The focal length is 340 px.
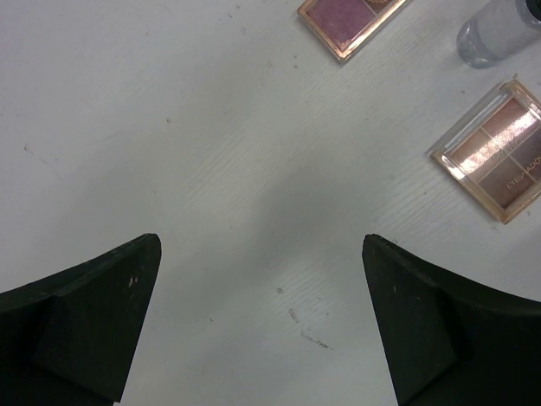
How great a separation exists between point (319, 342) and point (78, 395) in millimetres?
200

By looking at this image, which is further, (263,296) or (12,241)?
(12,241)

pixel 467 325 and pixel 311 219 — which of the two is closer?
pixel 467 325

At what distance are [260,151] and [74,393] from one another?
7.39 inches

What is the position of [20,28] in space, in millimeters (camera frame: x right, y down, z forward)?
(-193, -135, 261)

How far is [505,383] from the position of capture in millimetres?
62

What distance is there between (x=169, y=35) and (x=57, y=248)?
0.19 metres

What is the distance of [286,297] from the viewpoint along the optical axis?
0.26 m

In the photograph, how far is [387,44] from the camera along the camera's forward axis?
8.92 inches

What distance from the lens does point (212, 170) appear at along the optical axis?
25.4cm

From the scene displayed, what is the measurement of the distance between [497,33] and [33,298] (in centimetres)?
23.3

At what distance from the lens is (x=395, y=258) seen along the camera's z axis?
112 mm

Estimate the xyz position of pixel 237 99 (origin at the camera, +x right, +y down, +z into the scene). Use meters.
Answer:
(-0.024, -0.074, 0.245)

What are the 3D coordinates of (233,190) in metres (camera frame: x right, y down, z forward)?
(-0.028, -0.009, 0.254)

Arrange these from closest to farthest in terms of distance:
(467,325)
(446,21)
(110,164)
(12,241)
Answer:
(467,325)
(446,21)
(110,164)
(12,241)

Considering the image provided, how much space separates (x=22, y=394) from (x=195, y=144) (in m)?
0.20

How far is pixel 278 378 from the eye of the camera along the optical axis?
26.9 centimetres

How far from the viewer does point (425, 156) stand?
232 mm

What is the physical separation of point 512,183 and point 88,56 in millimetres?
316

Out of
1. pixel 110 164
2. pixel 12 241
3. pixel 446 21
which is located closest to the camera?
pixel 446 21

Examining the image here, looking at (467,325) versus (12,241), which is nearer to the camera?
(467,325)

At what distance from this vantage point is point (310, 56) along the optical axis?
9.23 inches

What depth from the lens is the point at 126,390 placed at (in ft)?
0.95
